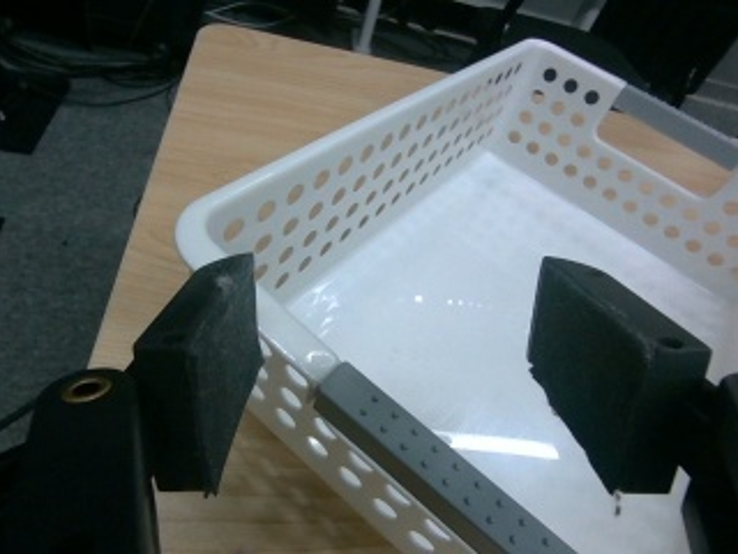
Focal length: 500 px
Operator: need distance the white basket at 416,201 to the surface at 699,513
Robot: 256 mm.
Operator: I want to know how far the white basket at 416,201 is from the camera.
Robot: 312 mm.
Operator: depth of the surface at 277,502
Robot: 178 mm.
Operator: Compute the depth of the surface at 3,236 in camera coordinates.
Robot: 910 mm.
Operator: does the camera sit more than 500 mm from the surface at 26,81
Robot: Yes.
